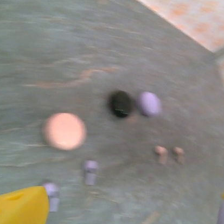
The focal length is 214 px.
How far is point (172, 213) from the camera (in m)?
0.391
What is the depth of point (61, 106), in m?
0.299
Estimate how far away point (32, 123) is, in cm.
26.3
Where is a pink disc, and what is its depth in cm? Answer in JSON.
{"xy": [64, 130], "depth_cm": 26.9}
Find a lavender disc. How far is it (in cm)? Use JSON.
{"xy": [150, 103], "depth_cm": 41.6}
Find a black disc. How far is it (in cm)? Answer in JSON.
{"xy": [121, 103], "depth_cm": 35.9}
